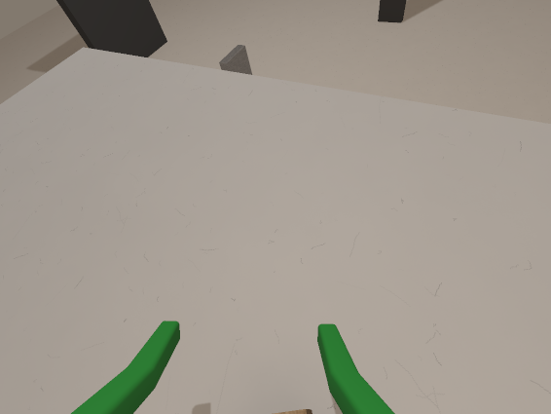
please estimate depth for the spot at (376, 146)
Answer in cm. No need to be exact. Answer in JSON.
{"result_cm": 23}
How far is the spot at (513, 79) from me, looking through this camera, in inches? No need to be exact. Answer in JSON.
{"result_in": 52}
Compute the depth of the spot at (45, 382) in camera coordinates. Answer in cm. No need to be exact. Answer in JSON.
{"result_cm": 17}
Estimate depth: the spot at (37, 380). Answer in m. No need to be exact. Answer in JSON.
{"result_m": 0.17}
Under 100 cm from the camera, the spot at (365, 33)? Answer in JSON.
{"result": false}
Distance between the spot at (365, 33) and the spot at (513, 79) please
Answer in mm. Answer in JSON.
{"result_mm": 819}
